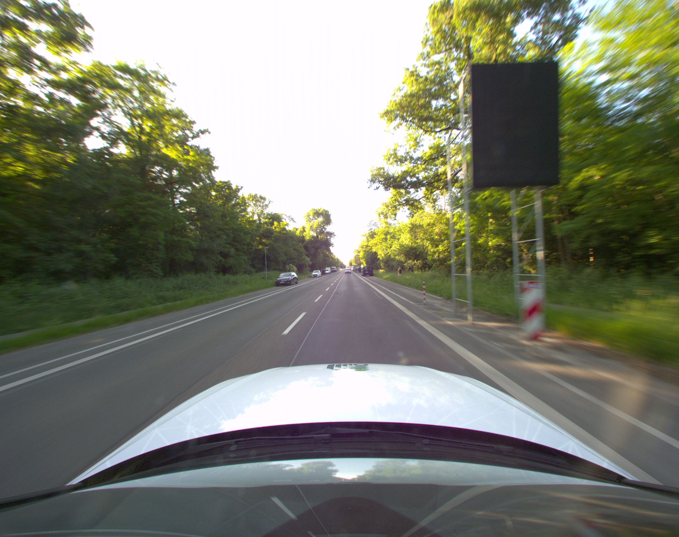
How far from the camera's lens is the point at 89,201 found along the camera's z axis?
16.4 metres

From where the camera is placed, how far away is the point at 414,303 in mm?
10740

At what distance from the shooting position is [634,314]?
17.4 feet

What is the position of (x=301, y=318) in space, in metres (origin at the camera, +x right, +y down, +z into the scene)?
(-1.35, 1.58, 7.96)

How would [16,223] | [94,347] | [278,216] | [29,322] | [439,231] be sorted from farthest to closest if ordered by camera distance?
[278,216]
[439,231]
[16,223]
[29,322]
[94,347]

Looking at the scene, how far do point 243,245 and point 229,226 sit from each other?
574cm

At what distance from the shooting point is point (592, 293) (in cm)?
952

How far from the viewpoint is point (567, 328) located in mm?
5624

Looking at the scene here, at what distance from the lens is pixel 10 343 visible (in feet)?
20.8

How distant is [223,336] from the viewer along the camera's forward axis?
20.2 ft

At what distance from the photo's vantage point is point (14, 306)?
10073 millimetres

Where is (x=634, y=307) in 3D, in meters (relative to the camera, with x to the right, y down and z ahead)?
(5.38, 0.74, 4.71)

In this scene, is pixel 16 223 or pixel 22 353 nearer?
pixel 22 353

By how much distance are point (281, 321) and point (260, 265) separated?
47.1 meters

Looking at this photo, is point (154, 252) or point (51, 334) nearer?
point (51, 334)

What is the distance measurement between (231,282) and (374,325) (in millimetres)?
24246

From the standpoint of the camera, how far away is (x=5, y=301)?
9903 mm

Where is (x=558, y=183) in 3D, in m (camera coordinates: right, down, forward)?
(5.39, -2.07, 6.39)

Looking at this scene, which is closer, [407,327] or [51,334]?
[407,327]

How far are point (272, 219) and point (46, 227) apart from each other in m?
48.3

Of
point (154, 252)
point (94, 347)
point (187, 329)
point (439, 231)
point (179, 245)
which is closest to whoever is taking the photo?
point (94, 347)

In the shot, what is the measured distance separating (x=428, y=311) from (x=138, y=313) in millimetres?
11496

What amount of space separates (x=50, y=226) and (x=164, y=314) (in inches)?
453
